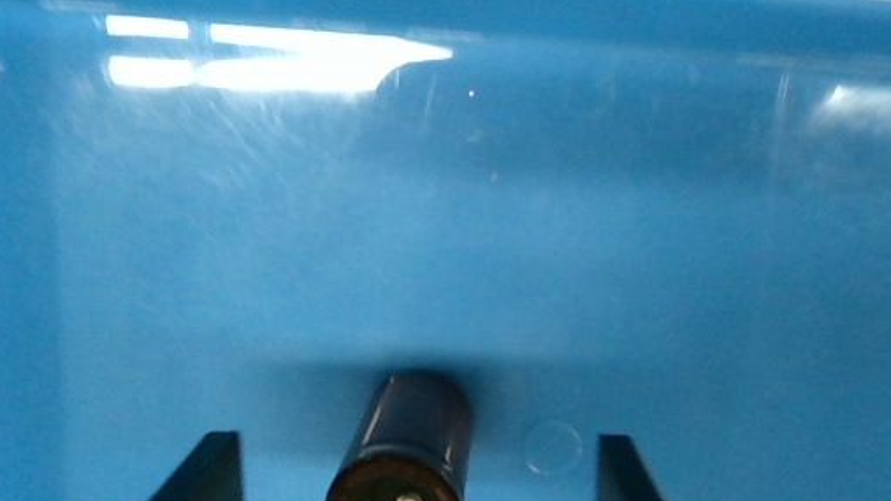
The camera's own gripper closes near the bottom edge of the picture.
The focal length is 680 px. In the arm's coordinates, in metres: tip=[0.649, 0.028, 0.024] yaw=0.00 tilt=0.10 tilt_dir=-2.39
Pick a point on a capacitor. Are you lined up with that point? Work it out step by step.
Capacitor: at (405, 475)
Spot straight below the gripper: (418, 479)
Error right in the image ~ 0.001 m
Error up in the image ~ 0.016 m
Image right, in the arm's axes = (cos(yaw), sin(yaw)) = (cos(0.00), sin(0.00)) = (1.000, 0.000)
Image up, in the arm's axes = (-sin(yaw), cos(yaw)) = (0.000, 1.000)
Move = error right * image right + error up * image up = 0.001 * (1.000, 0.000) + 0.016 * (0.000, 1.000) = (0.001, 0.016) m
Goal = tip + move = (0.649, 0.028) + (0.001, 0.016) = (0.650, 0.044) m
Length of the move = sqrt(0.001**2 + 0.016**2) = 0.016 m
Lined up (within 0.02 m)? 0.016 < 0.02, so yes
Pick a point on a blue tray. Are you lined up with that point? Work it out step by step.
Blue tray: at (737, 250)
Spot straight below the gripper: (418, 479)
Error right in the image ~ 0.079 m
Error up in the image ~ 0.052 m
Image right, in the arm's axes = (cos(yaw), sin(yaw)) = (cos(0.00), sin(0.00)) = (1.000, 0.000)
Image up, in the arm's axes = (-sin(yaw), cos(yaw)) = (0.000, 1.000)
Move = error right * image right + error up * image up = 0.079 * (1.000, 0.000) + 0.052 * (0.000, 1.000) = (0.079, 0.052) m
Goal = tip + move = (0.649, 0.028) + (0.079, 0.052) = (0.728, 0.080) m
Length of the move = sqrt(0.079**2 + 0.052**2) = 0.095 m
Lined up (within 0.02 m)? 0.095 >= 0.02, so no
